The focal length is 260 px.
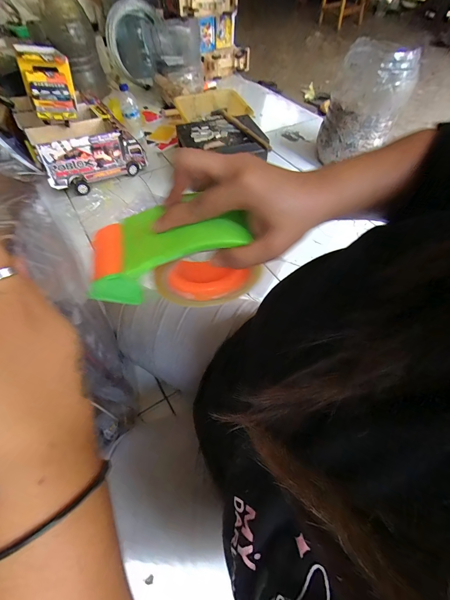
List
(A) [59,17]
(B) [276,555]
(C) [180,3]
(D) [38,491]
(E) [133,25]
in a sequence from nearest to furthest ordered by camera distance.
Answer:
(D) [38,491] < (B) [276,555] < (A) [59,17] < (C) [180,3] < (E) [133,25]

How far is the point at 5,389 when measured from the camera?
12.5 centimetres

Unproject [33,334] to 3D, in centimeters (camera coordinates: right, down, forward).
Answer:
(-10.4, 1.9, 14.2)

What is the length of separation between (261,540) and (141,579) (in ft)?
1.31

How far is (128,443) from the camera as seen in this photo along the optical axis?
1.200 ft

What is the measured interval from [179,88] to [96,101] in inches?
16.29

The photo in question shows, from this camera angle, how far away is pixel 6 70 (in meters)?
1.06

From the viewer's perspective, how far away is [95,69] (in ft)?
3.99

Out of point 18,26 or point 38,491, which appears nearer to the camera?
point 38,491

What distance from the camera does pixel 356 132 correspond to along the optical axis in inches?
35.22

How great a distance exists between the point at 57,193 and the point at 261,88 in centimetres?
139.7

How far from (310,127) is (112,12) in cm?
107.4

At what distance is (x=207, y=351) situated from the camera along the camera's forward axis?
1.450 feet

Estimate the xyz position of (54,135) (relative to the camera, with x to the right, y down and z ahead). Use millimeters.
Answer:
(-528, -510, 814)

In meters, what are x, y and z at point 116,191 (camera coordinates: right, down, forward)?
(-0.384, -0.384, 0.935)

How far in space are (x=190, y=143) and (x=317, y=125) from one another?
713 millimetres

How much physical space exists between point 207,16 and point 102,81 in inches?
23.95

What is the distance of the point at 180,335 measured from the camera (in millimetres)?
439

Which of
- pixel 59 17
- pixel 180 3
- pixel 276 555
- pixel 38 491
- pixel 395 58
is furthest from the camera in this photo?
pixel 180 3

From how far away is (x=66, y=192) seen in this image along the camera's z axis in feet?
2.99

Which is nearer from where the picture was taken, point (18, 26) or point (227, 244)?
point (227, 244)

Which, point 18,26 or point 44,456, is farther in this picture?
point 18,26

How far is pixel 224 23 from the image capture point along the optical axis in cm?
132.8
